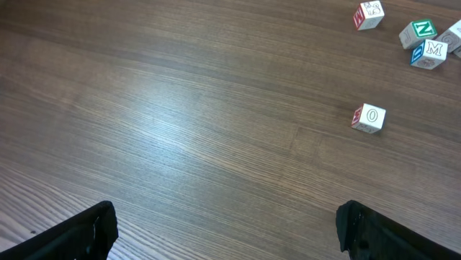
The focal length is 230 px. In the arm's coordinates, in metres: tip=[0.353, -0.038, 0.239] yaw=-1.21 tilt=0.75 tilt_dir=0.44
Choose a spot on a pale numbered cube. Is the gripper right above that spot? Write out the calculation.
Pale numbered cube: pixel (429, 53)
Where the gripper would land: (243, 205)
Error right in the picture ≈ 0.287 m
Error up in the picture ≈ 0.222 m
Picture right, in the arm's axes = (cos(yaw), sin(yaw)) = (cos(-1.21), sin(-1.21)) = (0.353, -0.936)
Picture up, in the arm's axes = (-sin(yaw), cos(yaw)) = (0.936, 0.353)
Move = error right × picture right + error up × picture up = 0.287 × (0.353, -0.936) + 0.222 × (0.936, 0.353) = (0.309, -0.190) m
New position = tip + move = (0.353, -0.038) + (0.309, -0.190) = (0.662, -0.228) m
Distance to move = √(0.309² + (-0.190)²) = 0.363 m
Lined up (within 0.02 m)? 0.363 ≥ 0.02, so no
